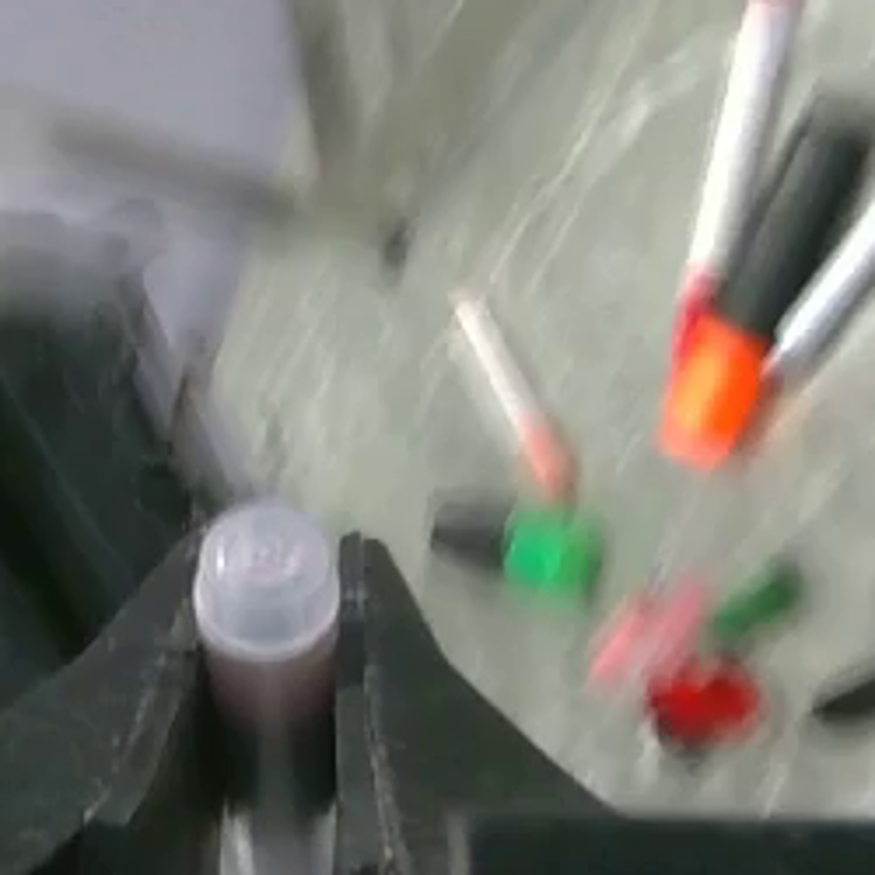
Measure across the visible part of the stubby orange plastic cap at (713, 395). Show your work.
True span ≈ 2.6 cm
Edge pixels: (672, 377), (752, 412)
Span in pixels = √((752 − 672)² + (412 − 377)²) = 87 px
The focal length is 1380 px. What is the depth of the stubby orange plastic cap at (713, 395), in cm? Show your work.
Distance from the camera = focal length × true span ÷ span in pixels = 1380 × 2.6 ÷ 87 = 41.2 cm
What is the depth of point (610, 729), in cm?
43.7
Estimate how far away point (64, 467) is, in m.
0.212
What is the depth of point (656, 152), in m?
0.478
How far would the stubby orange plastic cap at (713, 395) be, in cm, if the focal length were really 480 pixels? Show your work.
Distance from the camera = focal length × true span ÷ span in pixels = 480 × 2.6 ÷ 87 = 14.3 cm
